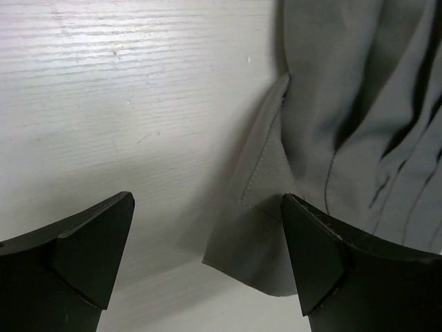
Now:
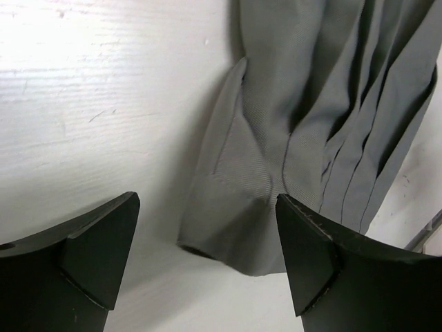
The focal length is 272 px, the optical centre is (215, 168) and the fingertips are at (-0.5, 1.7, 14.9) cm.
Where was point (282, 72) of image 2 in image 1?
[327, 88]
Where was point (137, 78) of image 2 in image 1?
[180, 101]
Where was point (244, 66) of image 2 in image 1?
[286, 83]
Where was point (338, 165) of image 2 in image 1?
[402, 179]
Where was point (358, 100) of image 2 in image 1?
[426, 111]
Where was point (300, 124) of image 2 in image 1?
[347, 142]
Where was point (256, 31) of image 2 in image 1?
[299, 47]
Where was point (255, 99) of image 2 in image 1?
[295, 118]
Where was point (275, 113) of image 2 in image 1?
[317, 130]
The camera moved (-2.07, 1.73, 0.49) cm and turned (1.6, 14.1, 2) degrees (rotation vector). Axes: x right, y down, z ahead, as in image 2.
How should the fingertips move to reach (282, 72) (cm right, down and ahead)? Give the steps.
In image 1: (327, 88)
Lens distortion: small
Without the rotation = (327, 88) rotated by (-1.6, -14.1, -2) degrees = (252, 99)
Disparity in x = 252 - 282 = -30 px
Pixels from centre = 252 - 215 = 37 px
Depth = (focal length * move right - pixels from centre * move ahead) / disparity = (272 * (-2.07) - 37 * 0.49) / (-30) = (-563.04 - 18.13) / (-30) = -581.17 / (-30) = 19.4 cm
Right of the camera = (x - centre x) * depth / focal length = (282 - 215) * 19.4 / 272 = 4.8 cm
Down from the camera = (y - centre y) * depth / focal length = (72 - 168) * 19.4 / 272 = -6.8 cm
From the fingertips = (right, down, depth) - fingertips = (4.8, -6.8, 19.4) - (-0.5, 1.7, 14.9) = (5.3, -8.5, 4.5) cm
Would closing now pinch that exact spot? no
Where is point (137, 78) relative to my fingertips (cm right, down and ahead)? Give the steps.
In image 1: (180, 101)
Lens distortion: small
Without the rotation = (180, 101) rotated by (-1.6, -14.1, -2) degrees = (106, 107)
Disparity in x = 106 - 137 = -31 px
Pixels from centre = 106 - 215 = -109 px
Depth = (focal length * move right - pixels from centre * move ahead) / disparity = (272 * (-2.07) - (-109) * 0.49) / (-31) = (-563.04 - (-53.41)) / (-31) = -509.63 / (-31) = 16.4 cm
Right of the camera = (x - centre x) * depth / focal length = (137 - 215) * 16.4 / 272 = -4.7 cm
Down from the camera = (y - centre y) * depth / focal length = (78 - 168) * 16.4 / 272 = -5.4 cm
From the fingertips = (right, down, depth) - fingertips = (-4.7, -5.4, 16.4) - (-0.5, 1.7, 14.9) = (-4.2, -7.1, 1.5) cm
Would closing now pinch that exact spot? no
